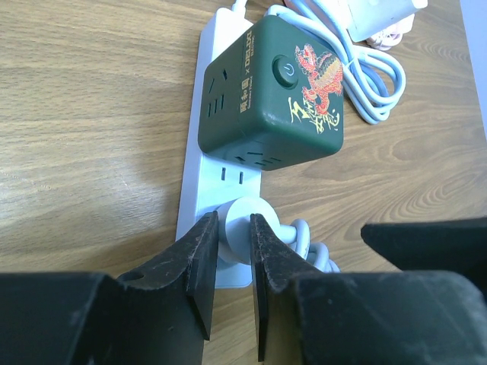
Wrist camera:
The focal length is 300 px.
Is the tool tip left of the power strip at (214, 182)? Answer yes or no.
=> No.
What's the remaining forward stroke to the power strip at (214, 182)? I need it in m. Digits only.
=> 0.027
